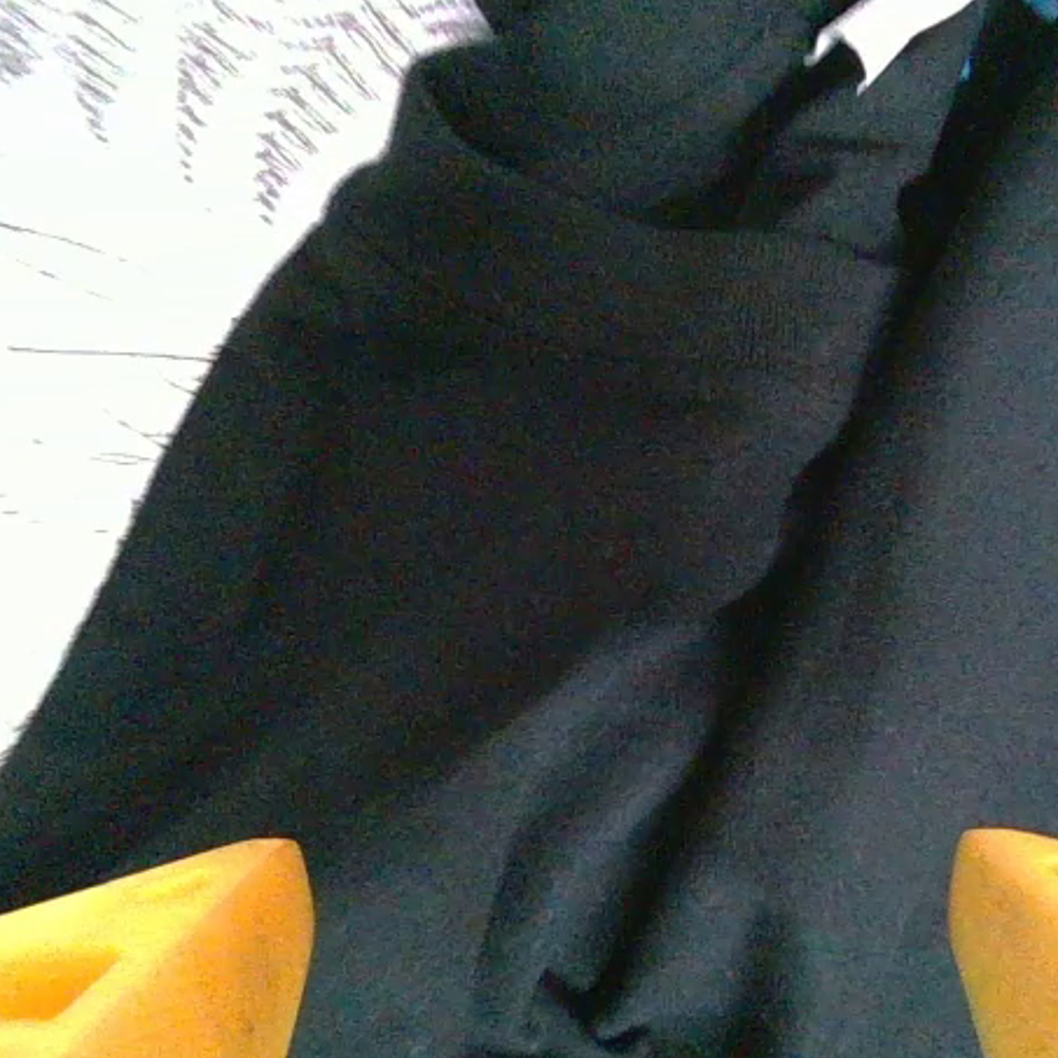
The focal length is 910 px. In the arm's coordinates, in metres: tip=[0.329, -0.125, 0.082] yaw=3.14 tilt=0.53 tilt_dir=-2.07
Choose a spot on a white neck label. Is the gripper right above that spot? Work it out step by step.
White neck label: pixel (886, 17)
Spot straight below the gripper: (533, 758)
Error right in the image ≈ 0.056 m
Error up in the image ≈ 0.120 m
Image right, in the arm's axes = (cos(yaw), sin(yaw)) = (cos(3.14), sin(3.14)) = (-1.000, 0.002)
Image up, in the arm's axes = (-sin(yaw), cos(yaw)) = (-0.002, -1.000)
Move = error right · image right + error up · image up = 0.056 · (-1.000, 0.002) + 0.120 · (-0.002, -1.000) = (-0.056, -0.120) m
New position = tip + move = (0.329, -0.125) + (-0.056, -0.120) = (0.273, -0.245) m
Distance to move = √((-0.056)² + (-0.120)²) = 0.132 m
Lined up (within 0.02 m)? 0.132 ≥ 0.02, so no
